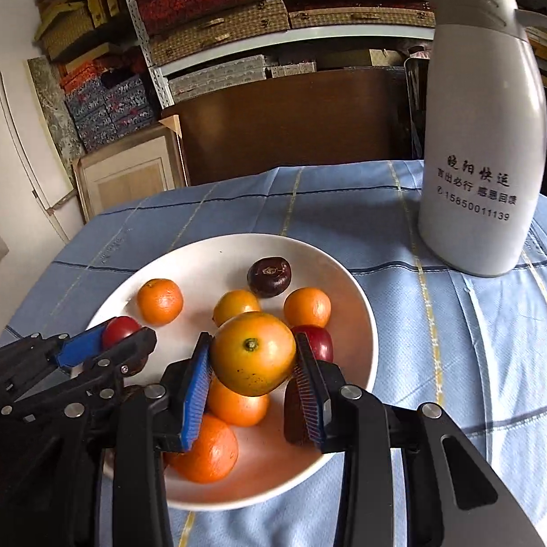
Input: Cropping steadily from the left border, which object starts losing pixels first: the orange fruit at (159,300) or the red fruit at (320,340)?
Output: The orange fruit.
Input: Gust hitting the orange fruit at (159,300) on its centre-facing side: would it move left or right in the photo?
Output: Left.
